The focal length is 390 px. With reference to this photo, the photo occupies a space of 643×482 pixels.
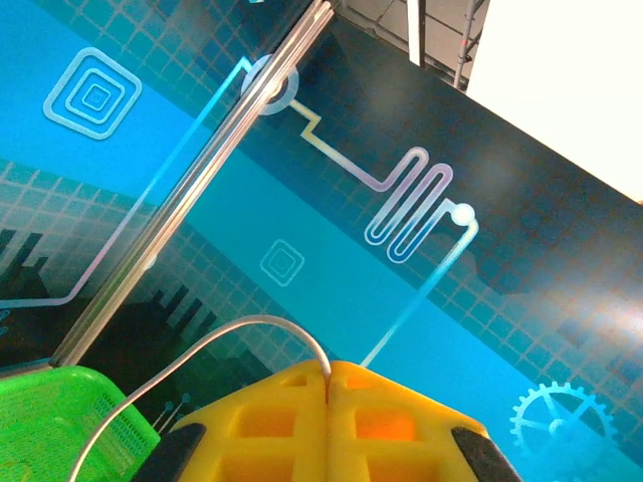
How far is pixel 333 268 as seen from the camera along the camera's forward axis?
2.444 ft

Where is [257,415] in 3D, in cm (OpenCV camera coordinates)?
(-1.2, 3.2, 7.1)

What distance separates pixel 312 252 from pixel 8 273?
50.7cm

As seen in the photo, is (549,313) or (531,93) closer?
(549,313)

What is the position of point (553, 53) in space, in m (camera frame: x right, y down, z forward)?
(1.313, -1.059, 2.193)

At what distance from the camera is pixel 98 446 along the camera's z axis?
704 mm

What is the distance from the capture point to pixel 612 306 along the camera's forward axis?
0.623m

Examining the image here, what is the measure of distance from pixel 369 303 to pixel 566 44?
7.168ft

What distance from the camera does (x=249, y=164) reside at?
805 millimetres

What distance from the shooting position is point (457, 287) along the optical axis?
2.249 ft

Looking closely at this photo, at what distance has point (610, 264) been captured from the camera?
2.059ft

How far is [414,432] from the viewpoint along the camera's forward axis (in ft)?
0.220

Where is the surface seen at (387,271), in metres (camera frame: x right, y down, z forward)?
(0.121, 0.057, 0.719)

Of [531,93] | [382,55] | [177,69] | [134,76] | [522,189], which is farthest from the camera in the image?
[531,93]

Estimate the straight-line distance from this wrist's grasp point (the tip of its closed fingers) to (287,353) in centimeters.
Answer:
68.9

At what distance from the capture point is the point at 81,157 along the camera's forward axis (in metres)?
0.596

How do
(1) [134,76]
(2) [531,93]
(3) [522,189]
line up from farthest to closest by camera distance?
(2) [531,93]
(3) [522,189]
(1) [134,76]

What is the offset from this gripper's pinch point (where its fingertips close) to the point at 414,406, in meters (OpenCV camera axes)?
(0.015, -0.005, -0.023)

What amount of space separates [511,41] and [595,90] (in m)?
0.554

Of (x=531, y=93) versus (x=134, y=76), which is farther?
(x=531, y=93)

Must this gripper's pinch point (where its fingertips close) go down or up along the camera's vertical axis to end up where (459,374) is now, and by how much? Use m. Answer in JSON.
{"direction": "down", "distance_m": 0.197}

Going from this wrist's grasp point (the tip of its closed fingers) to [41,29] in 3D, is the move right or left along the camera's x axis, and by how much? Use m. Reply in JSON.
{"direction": "left", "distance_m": 0.326}

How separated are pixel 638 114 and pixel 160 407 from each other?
2.725 metres

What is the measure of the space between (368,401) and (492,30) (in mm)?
2788

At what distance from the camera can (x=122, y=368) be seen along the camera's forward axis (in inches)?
33.17

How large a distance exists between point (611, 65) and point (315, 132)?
210.3 centimetres
